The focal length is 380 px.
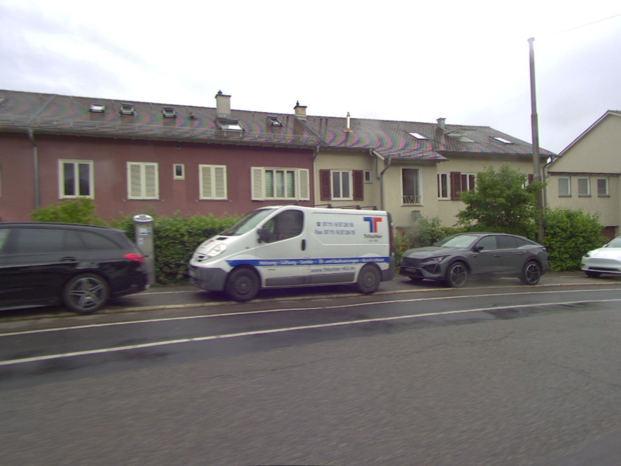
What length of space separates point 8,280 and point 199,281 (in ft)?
9.94

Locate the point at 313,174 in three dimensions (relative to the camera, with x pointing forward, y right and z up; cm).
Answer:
(1833, 11, 270)

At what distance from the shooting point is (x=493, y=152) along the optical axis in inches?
852

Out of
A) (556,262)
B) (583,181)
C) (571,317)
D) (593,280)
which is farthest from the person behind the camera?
(583,181)

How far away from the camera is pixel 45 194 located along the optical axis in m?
14.0

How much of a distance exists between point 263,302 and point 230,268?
0.93 metres

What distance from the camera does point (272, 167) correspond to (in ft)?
58.0

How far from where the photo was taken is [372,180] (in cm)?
1924

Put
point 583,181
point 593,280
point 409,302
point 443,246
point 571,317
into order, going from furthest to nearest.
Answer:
point 583,181
point 593,280
point 443,246
point 409,302
point 571,317

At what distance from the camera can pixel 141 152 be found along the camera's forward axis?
15390 millimetres

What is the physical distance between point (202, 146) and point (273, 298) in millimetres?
10556

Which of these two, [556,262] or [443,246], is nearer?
[443,246]

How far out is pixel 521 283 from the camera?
11.2 m

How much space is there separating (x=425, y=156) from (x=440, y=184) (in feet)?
12.5

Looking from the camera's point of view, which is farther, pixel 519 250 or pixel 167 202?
pixel 167 202

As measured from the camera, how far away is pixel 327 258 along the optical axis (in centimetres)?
848

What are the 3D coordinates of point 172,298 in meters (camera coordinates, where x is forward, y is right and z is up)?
(7.45, -2.75, -1.24)

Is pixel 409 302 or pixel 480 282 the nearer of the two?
pixel 409 302

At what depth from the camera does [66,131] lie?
14.4m

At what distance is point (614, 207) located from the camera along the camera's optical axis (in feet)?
82.8

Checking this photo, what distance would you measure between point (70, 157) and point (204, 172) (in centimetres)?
513

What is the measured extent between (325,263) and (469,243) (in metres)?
4.83

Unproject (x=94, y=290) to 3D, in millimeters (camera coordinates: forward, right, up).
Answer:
(6152, -3578, -909)
